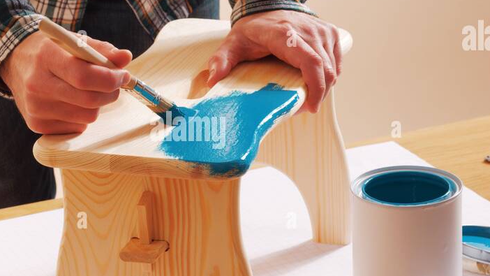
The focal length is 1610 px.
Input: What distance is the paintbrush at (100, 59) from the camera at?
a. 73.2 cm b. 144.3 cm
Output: b
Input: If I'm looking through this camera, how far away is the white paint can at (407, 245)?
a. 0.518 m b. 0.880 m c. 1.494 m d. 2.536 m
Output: c
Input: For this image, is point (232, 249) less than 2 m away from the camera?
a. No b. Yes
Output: b
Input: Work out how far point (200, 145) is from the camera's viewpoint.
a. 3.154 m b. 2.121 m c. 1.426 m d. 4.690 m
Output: c
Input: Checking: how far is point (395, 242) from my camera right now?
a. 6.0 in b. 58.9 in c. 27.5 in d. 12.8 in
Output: b
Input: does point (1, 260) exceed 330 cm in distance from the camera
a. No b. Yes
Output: a
